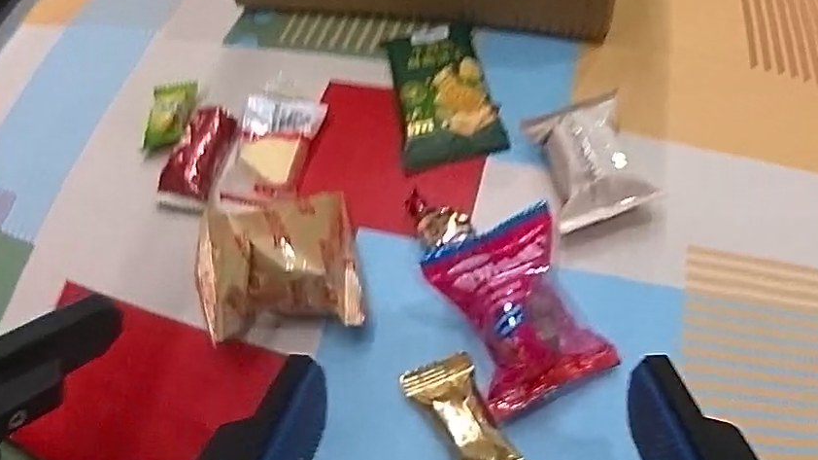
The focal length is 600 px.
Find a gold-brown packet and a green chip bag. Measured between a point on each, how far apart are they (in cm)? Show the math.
Gold-brown packet: at (444, 391), depth ≈ 22.7 cm
Green chip bag: at (449, 115), depth ≈ 29.7 cm
Offset in the image plane ≈ 11.8 cm
Depth offset = 29.7 − 22.7 = 7.0 cm
Distance = √(offset in the image plane² + depth offset²) = √(11.8² + 7.0²) = 13.7 cm
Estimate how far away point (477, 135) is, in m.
0.29
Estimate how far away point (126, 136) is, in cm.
31.0
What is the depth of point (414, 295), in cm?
25.8
